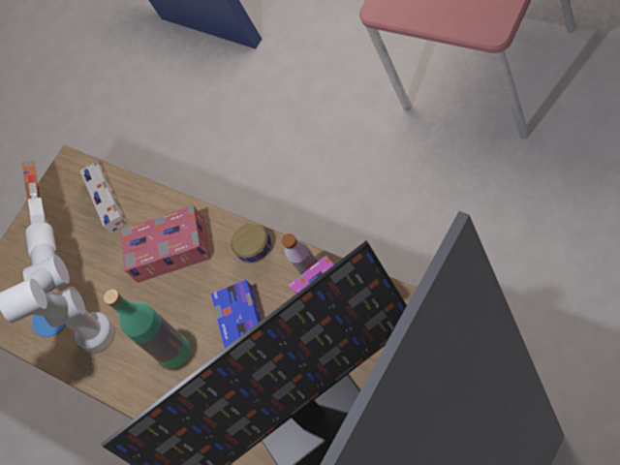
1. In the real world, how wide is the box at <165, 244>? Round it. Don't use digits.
Twelve centimetres
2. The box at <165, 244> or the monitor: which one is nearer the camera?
The monitor
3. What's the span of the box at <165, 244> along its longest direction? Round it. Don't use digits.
Nineteen centimetres
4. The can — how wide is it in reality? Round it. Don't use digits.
Eight centimetres
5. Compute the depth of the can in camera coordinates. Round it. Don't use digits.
Two hundred fifty-five centimetres
